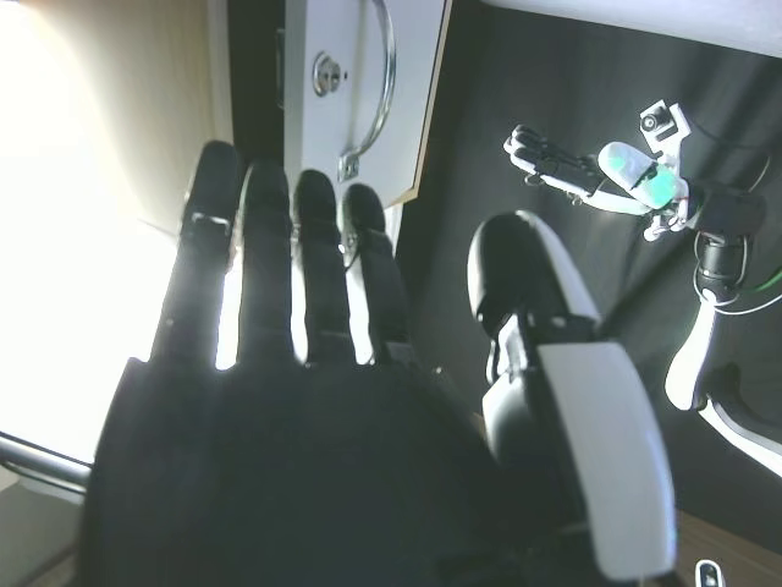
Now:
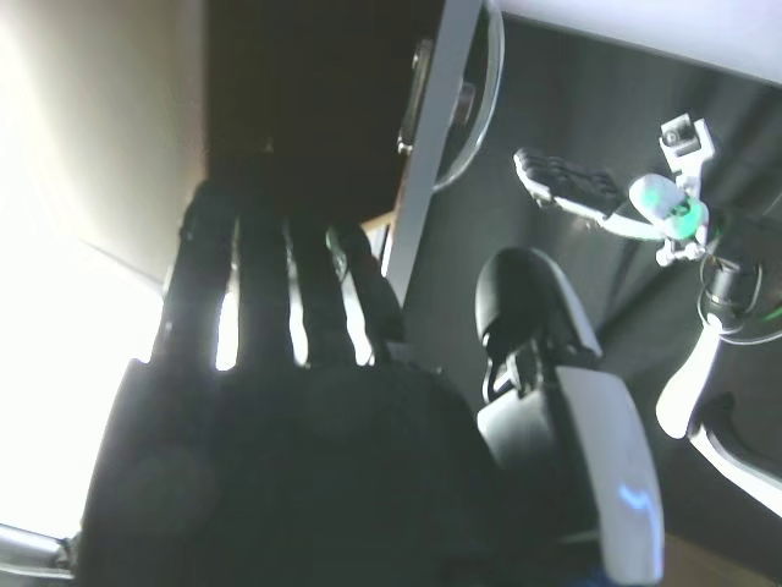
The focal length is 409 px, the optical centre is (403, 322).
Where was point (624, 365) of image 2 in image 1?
[637, 344]
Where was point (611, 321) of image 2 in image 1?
[624, 302]
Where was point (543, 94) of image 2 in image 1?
[547, 83]
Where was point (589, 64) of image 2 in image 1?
[591, 51]
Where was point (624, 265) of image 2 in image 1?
[633, 249]
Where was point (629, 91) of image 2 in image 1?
[631, 75]
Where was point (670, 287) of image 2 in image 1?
[676, 269]
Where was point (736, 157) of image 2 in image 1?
[739, 134]
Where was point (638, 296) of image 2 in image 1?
[648, 276]
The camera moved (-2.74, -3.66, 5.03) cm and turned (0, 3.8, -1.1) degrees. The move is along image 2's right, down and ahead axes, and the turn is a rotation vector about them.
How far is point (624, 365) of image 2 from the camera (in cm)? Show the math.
In image 1: (637, 344)
Lens distortion: small
Corrected for the turn = (637, 344) rotated by (0, -3.8, 1.1) degrees = (602, 347)
Shift in x = 602 - 624 = -22 px
Pixels from centre = 602 - 403 = 199 px
Depth = (focal length * move right - pixels from centre * move ahead) / shift = (409 * (-2.74) - 199 * 5.03) / (-22) = (-1120.66 - 1000.97) / (-22) = -2121.63 / (-22) = 96.4 cm
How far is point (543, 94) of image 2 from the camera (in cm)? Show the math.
In image 1: (547, 83)
Lens distortion: small
Corrected for the turn = (547, 83) rotated by (0, -3.8, 1.1) degrees = (522, 91)
Shift in x = 522 - 543 = -21 px
Pixels from centre = 522 - 403 = 119 px
Depth = (focal length * move right - pixels from centre * move ahead) / shift = (409 * (-2.74) - 119 * 5.03) / (-21) = (-1120.66 - 598.57) / (-21) = -1719.23 / (-21) = 81.9 cm
